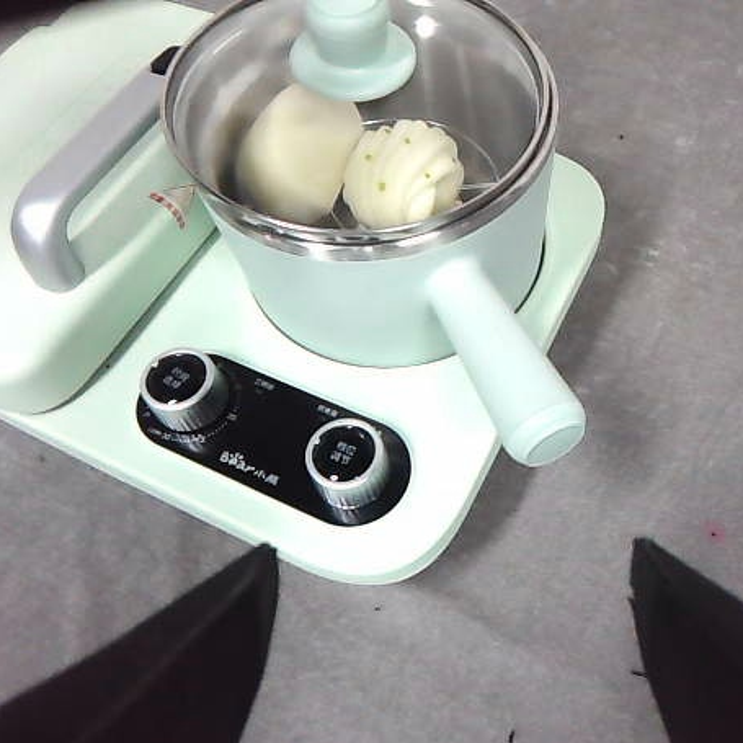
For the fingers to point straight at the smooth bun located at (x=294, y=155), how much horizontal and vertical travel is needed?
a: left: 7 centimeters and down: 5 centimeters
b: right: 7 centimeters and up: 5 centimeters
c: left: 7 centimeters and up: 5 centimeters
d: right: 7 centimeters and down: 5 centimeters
c
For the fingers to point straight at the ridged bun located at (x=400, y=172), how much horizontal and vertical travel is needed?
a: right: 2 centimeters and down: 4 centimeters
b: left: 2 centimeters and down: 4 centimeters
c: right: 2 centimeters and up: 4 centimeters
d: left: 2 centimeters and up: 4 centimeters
d
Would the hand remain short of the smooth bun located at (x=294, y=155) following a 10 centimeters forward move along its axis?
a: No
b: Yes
b
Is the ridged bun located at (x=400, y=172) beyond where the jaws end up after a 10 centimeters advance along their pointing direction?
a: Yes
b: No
a
